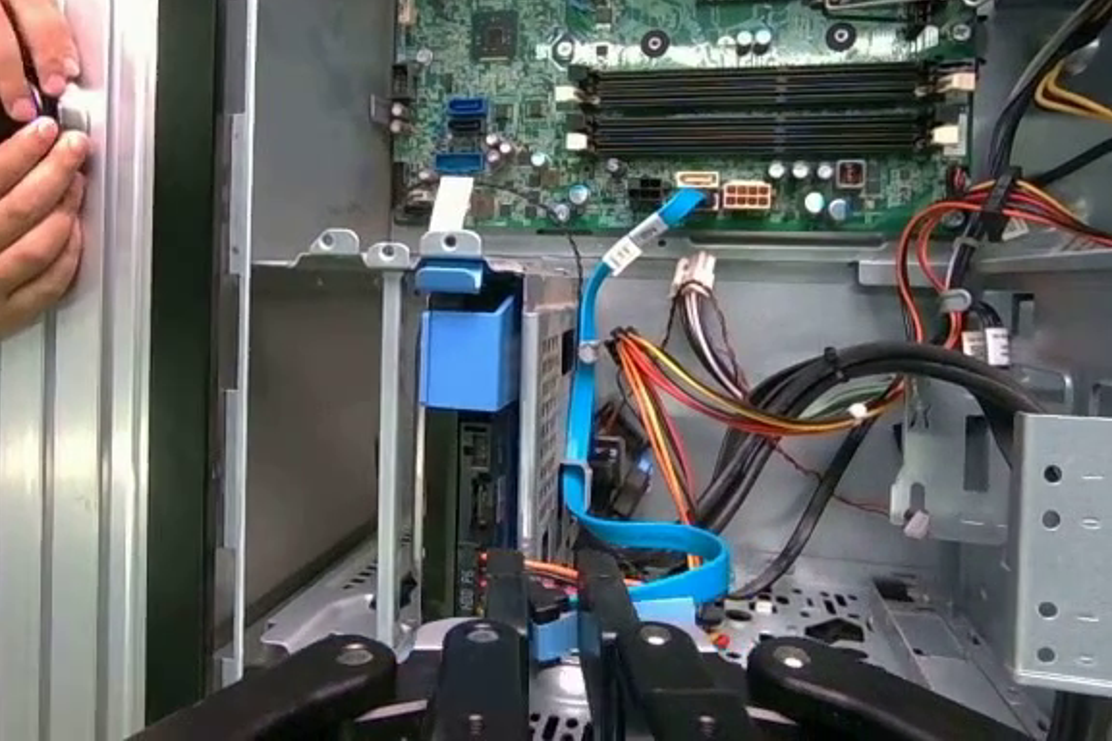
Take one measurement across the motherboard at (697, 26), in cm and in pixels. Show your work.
Actual size ~ 24.2 cm
Endpoints: (398, 26), (975, 26)
Size in the image = 975 - 398 = 577 px
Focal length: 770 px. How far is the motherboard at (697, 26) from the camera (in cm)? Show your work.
Depth = focal length * actual size / size in the image = 770 * 24.2 / 577 = 32.3 cm
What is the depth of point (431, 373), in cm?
20.6
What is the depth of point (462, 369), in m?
0.204
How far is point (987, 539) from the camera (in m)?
0.259
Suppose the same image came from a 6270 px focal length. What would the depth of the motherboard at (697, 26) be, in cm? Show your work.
Depth = focal length * actual size / size in the image = 6270 * 24.2 / 577 = 263.0 cm
